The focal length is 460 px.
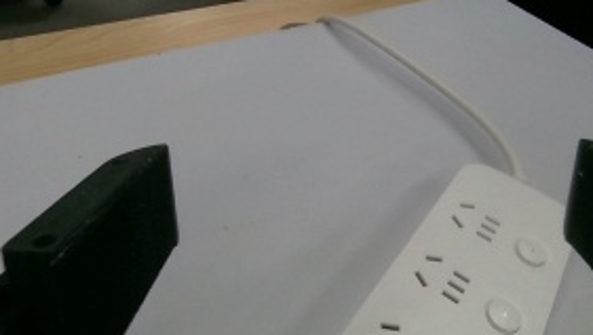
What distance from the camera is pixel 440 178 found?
0.946ft

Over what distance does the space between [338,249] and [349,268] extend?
0.012 m

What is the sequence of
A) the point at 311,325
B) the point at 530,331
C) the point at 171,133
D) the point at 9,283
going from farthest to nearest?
the point at 171,133
the point at 311,325
the point at 530,331
the point at 9,283

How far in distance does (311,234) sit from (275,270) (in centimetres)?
2.9

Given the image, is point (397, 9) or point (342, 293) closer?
point (342, 293)

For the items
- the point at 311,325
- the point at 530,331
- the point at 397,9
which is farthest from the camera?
the point at 397,9

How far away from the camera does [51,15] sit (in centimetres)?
146.2

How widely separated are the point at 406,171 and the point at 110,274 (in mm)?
236

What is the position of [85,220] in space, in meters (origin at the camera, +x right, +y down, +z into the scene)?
(-0.031, 0.008, 0.070)

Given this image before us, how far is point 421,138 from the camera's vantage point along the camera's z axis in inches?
12.37

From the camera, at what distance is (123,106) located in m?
0.309

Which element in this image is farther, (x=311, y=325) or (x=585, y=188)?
(x=311, y=325)

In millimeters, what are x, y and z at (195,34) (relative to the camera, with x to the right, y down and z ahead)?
(-92, -121, 416)

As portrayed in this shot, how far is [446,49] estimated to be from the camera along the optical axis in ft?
1.328

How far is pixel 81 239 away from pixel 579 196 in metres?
0.092

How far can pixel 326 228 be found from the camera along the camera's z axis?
25.3cm

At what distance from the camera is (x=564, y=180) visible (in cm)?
29.9

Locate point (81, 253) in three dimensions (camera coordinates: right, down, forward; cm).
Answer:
(-3.0, 1.2, 6.7)

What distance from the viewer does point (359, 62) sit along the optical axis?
374 mm

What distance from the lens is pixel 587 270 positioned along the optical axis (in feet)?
0.814

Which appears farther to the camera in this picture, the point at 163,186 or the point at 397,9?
the point at 397,9

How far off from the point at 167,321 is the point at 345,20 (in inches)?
11.32

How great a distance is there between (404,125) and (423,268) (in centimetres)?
14.2
